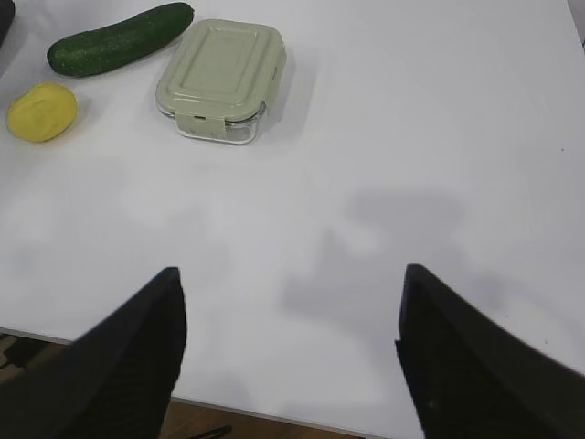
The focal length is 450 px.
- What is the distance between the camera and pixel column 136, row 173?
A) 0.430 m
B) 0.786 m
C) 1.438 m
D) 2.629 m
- A) 0.430 m
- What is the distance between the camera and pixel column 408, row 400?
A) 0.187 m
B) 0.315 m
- B) 0.315 m
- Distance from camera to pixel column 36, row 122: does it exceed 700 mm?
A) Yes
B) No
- B) No
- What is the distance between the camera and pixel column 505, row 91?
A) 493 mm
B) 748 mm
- A) 493 mm
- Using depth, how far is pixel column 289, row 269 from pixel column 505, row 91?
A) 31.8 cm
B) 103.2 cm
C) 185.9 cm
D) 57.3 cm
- A) 31.8 cm
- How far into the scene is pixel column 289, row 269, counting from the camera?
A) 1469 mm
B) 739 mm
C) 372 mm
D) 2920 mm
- C) 372 mm
